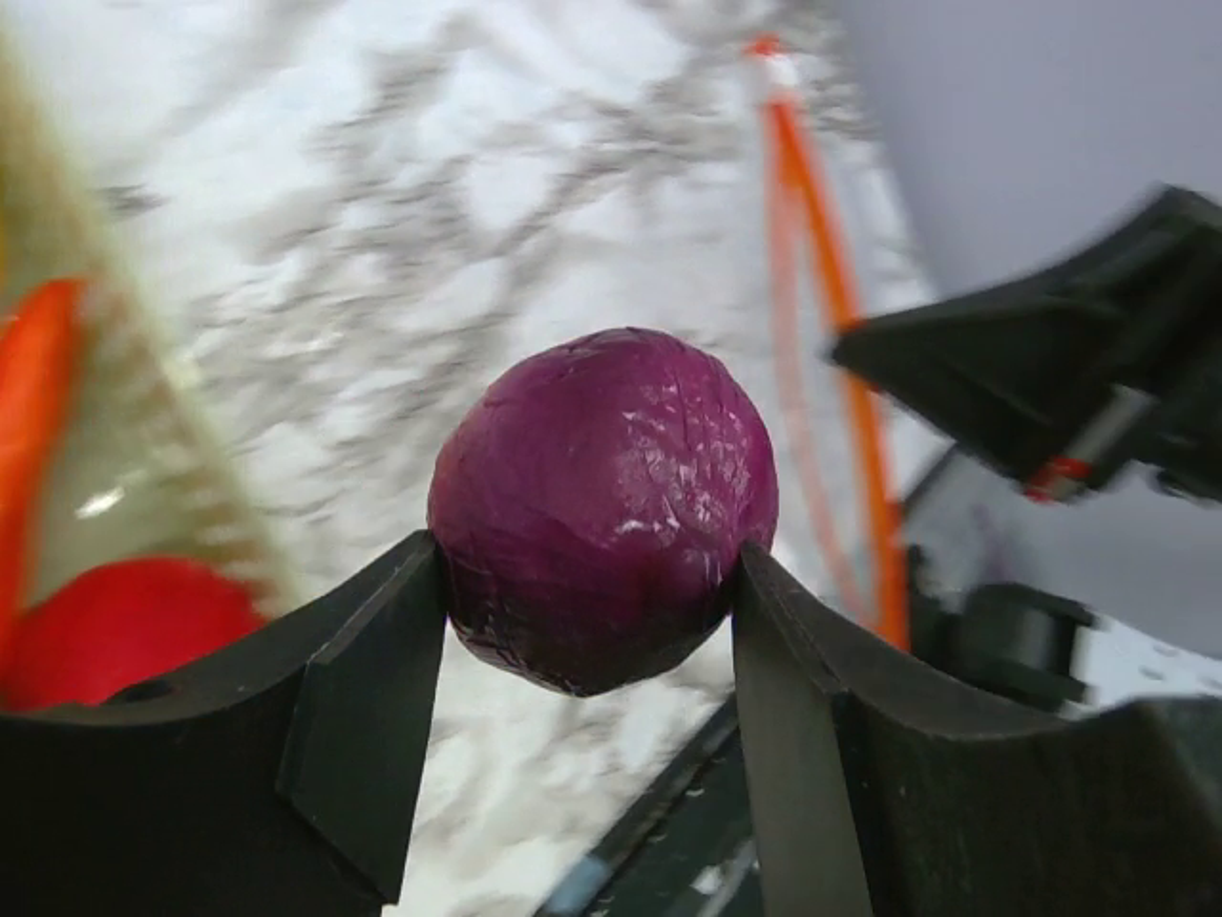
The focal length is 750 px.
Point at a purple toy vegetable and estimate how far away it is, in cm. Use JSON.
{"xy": [600, 503], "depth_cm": 12.5}
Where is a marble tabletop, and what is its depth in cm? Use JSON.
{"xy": [478, 228], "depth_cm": 39.9}
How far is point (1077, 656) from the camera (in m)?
0.44
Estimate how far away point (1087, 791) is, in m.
0.04
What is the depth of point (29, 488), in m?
0.24
